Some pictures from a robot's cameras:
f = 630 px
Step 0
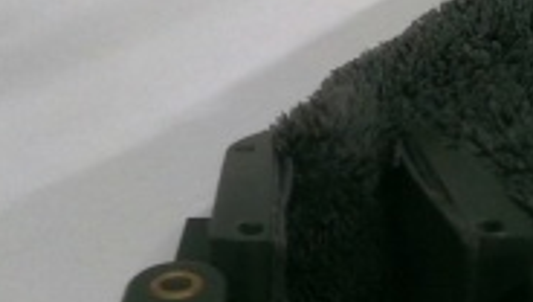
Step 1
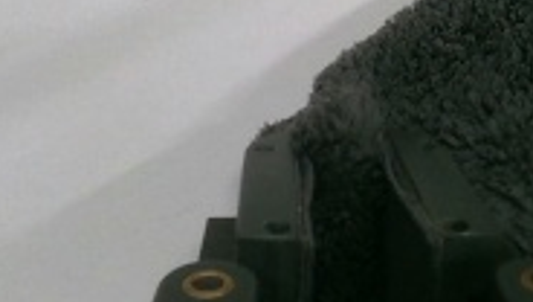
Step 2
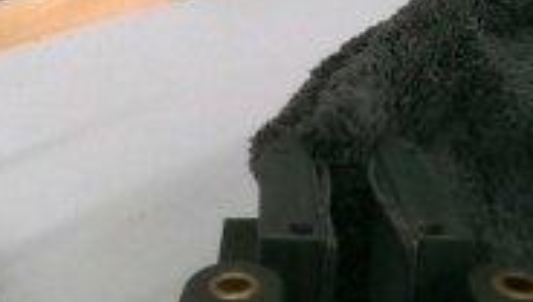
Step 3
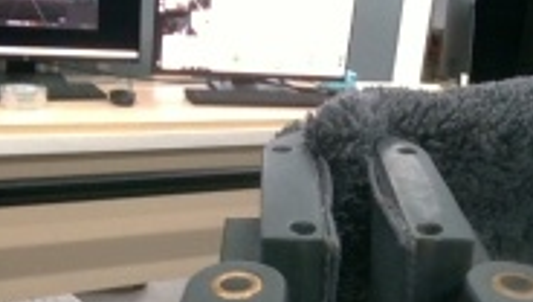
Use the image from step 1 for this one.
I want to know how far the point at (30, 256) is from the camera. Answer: The point at (30, 256) sits about 10.8 cm away.
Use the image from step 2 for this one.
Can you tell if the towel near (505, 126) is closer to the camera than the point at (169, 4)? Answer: yes
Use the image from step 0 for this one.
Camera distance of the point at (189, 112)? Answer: It's about 12.1 cm away.
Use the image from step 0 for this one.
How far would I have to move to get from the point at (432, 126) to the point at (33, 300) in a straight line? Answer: Straight line: 7.0 cm.
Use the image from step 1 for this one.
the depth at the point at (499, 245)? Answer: 7.0 cm or so.
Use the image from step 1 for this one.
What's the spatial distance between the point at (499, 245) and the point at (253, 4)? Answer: About 8.6 cm apart.
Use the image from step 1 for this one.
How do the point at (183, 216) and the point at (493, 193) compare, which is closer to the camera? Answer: The point at (493, 193) is closer to the camera.
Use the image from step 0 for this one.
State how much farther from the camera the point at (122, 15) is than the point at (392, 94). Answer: That's about 2.8 cm.
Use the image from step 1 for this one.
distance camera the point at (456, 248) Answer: I'd estimate 7.0 cm.
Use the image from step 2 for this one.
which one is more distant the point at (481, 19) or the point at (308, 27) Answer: The point at (308, 27) is the more distant one.
